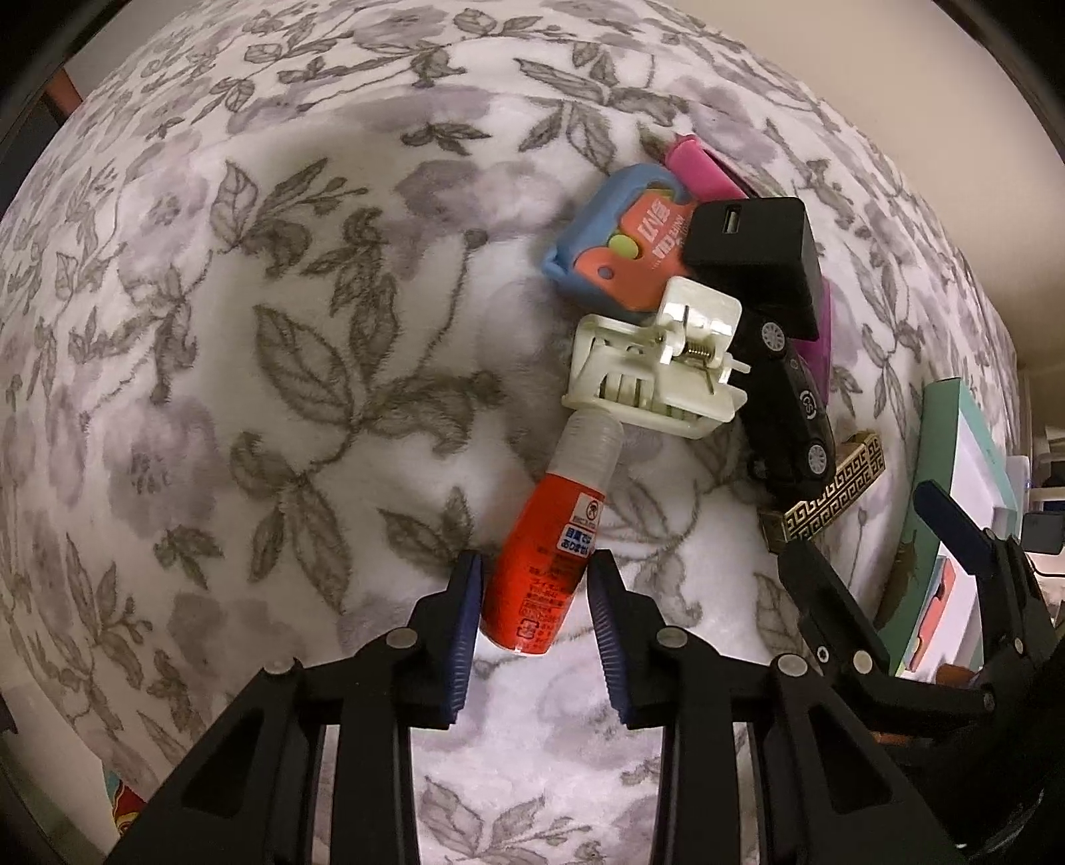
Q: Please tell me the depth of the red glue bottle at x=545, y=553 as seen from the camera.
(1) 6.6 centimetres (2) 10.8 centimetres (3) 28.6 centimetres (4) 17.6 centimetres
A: 2
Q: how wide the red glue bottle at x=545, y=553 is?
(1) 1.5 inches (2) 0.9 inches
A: 2
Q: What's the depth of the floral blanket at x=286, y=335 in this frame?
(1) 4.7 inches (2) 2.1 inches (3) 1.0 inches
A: 1
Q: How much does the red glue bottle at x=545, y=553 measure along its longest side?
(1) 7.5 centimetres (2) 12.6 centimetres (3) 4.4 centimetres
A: 1
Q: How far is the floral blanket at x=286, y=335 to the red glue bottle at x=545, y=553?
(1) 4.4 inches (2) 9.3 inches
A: 1
